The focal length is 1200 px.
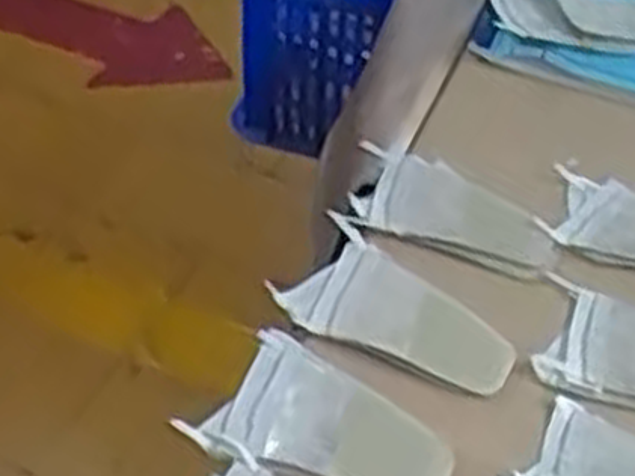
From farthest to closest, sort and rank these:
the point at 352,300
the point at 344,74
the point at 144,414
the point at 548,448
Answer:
the point at 144,414 → the point at 344,74 → the point at 352,300 → the point at 548,448

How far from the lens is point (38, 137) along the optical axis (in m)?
1.68

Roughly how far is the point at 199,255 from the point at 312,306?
97.2 centimetres

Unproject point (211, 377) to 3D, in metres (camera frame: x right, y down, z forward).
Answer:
(-0.116, 0.155, 1.350)

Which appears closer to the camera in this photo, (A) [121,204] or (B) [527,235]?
(B) [527,235]

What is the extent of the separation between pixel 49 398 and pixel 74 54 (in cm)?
59.7

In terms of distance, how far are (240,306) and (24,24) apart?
75.5 centimetres

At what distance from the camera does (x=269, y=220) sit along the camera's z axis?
151.9 centimetres

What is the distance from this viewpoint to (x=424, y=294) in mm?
539

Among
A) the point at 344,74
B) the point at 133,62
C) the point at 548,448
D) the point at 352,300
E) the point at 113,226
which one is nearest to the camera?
the point at 548,448

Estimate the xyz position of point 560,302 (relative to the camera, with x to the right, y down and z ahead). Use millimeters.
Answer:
(113, 30, 549)

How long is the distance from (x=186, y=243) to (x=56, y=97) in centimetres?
35.4

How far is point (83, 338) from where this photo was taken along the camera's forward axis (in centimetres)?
144.7

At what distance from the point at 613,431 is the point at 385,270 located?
0.419 ft

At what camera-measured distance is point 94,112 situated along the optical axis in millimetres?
1696

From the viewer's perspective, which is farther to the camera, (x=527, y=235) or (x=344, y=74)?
(x=344, y=74)

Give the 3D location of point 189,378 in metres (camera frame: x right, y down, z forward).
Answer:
(-0.141, 0.156, 1.350)

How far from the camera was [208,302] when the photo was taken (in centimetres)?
145.2

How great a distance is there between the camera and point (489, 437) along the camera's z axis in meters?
0.48

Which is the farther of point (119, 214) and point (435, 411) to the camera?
point (119, 214)

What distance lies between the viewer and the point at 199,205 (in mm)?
1549

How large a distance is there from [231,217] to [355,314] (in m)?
1.01

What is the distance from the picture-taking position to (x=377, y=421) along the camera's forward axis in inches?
19.08
